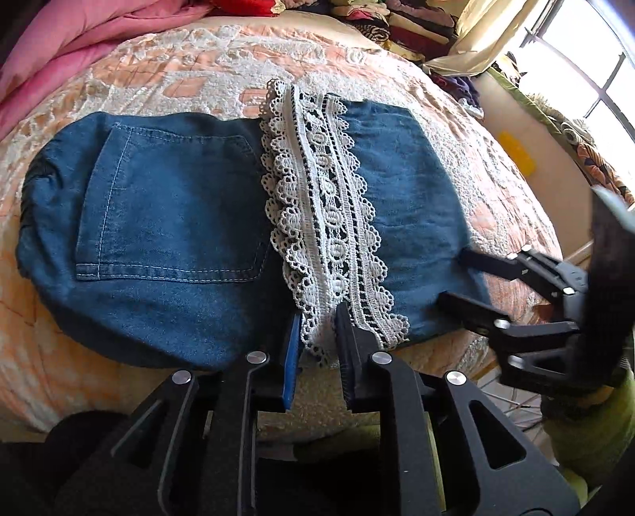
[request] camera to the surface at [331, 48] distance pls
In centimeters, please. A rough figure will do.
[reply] 40 cm
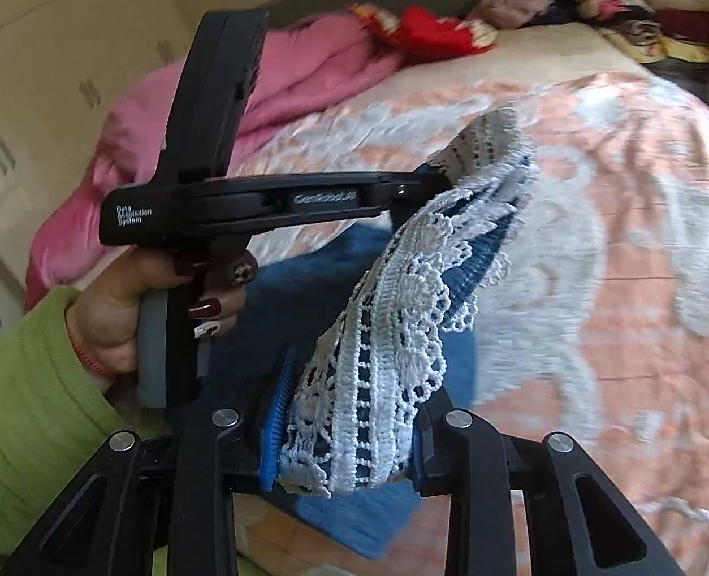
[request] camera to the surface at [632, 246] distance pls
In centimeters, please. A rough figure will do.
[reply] 20 cm
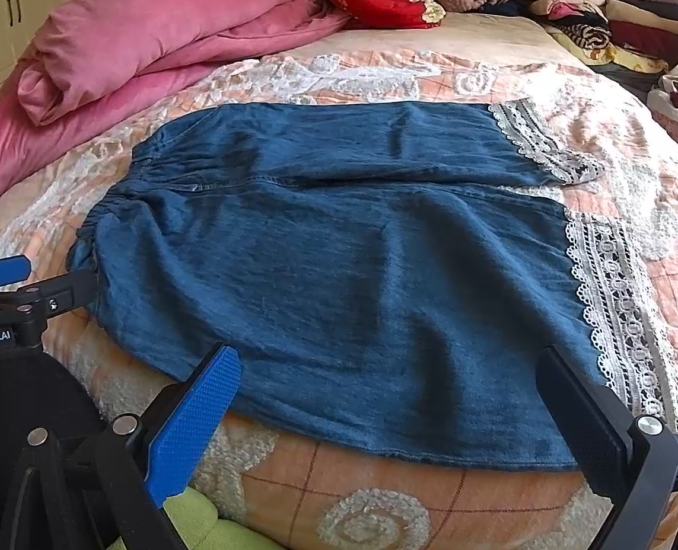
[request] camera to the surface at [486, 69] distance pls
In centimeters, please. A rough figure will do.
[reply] 56 cm
